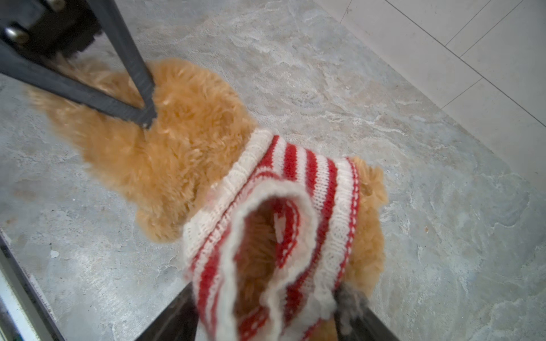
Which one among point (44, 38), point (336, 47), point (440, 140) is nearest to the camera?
point (44, 38)

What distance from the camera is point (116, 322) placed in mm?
189

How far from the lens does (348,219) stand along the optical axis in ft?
0.28

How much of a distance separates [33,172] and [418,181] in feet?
1.83

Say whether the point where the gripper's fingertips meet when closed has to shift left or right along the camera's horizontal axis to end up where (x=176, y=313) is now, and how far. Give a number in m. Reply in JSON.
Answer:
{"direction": "left", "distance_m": 0.031}

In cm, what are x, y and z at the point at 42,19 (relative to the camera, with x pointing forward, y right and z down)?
(8.5, -9.6, -6.8)

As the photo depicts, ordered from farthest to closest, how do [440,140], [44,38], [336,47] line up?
1. [336,47]
2. [440,140]
3. [44,38]

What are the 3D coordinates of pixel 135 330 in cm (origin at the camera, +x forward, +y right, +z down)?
(19.0, -12.6, 13.5)

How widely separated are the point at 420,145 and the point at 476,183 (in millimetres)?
126

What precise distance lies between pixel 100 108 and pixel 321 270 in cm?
13.6

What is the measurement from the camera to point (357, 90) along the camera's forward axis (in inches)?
16.00

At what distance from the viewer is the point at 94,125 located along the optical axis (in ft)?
0.36

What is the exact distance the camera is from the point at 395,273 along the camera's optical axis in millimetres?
270

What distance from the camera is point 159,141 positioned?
0.11 m

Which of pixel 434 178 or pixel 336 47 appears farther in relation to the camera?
pixel 336 47

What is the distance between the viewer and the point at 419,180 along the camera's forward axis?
0.35 metres

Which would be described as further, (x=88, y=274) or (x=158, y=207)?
(x=88, y=274)

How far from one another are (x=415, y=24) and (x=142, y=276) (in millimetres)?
669

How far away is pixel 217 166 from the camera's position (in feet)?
0.35

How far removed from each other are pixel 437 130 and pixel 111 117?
0.56 m

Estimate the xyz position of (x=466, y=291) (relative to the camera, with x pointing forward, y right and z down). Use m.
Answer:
(0.284, 0.302, 0.150)

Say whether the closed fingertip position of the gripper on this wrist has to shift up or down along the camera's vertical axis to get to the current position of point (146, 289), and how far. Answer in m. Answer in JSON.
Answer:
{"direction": "down", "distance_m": 0.055}

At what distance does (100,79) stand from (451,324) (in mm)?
447

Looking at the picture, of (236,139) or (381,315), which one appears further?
(381,315)

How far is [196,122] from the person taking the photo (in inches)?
4.39

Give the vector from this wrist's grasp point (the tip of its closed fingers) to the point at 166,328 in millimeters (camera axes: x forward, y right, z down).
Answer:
(-29, -31, -5)

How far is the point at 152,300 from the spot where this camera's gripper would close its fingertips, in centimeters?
16.9
